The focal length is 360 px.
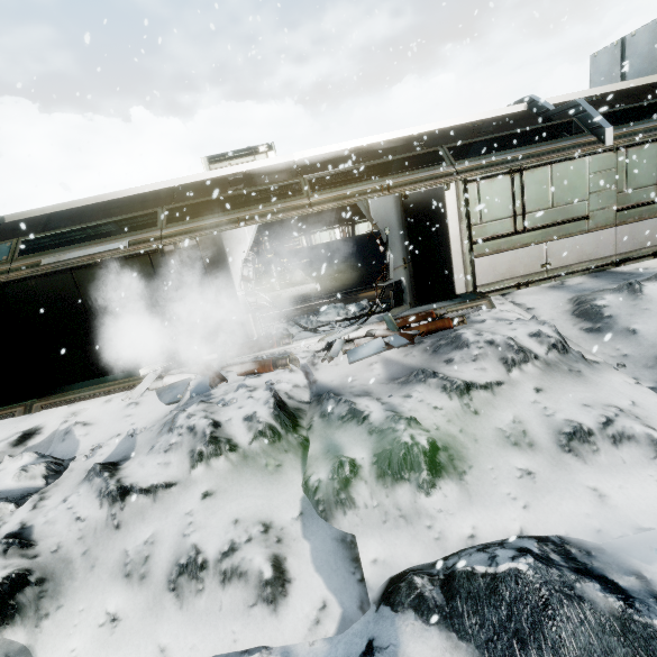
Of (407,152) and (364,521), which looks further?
(407,152)

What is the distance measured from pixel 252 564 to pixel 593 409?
4.75m

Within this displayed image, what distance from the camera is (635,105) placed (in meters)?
9.35

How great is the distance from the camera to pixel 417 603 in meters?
3.40

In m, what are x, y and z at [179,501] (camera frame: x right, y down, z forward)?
(-1.92, 2.20, 4.59)

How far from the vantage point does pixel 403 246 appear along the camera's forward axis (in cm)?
846

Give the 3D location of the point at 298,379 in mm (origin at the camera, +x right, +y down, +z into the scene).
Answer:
(-602, 969, 6971)

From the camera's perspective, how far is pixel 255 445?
516 cm

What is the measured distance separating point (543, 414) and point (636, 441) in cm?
100

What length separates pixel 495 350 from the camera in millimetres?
5924

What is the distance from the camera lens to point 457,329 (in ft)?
22.8

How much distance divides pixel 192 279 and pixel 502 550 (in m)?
7.66

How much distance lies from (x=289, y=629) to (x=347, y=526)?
1.16 meters

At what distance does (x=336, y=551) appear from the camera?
4.10m

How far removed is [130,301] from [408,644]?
26.3 ft

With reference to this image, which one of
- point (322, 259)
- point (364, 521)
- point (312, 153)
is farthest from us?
point (322, 259)

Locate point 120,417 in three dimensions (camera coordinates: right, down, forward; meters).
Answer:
(-4.08, 1.73, 6.95)

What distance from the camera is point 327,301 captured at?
13343 millimetres

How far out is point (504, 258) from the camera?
29.2 feet

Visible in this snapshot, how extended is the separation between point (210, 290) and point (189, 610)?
236 inches

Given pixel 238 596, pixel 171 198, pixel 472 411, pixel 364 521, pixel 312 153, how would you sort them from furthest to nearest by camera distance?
pixel 312 153, pixel 171 198, pixel 472 411, pixel 364 521, pixel 238 596

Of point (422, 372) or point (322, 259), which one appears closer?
point (422, 372)

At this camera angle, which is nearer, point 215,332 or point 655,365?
point 655,365
